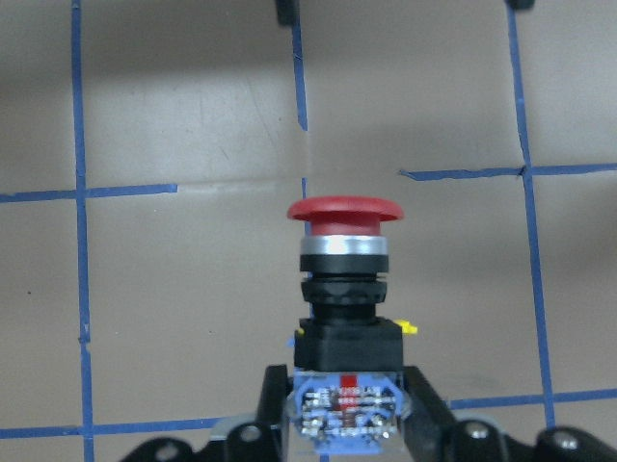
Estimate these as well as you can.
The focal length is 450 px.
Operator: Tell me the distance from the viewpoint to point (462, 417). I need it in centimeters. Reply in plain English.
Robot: That's 46.3 cm.
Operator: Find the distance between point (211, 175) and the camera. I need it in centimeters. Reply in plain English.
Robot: That's 47.5 cm.
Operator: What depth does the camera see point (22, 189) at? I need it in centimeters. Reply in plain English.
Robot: Estimated at 47.0 cm.
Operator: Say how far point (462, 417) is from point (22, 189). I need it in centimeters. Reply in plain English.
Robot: roughly 52.1 cm
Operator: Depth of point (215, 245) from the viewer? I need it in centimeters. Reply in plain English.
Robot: The camera is 47.0 cm from point (215, 245).
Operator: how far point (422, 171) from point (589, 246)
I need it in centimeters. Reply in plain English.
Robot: Roughly 19.7 cm.
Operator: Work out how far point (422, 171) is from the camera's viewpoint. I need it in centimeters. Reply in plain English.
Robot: The depth is 48.0 cm.
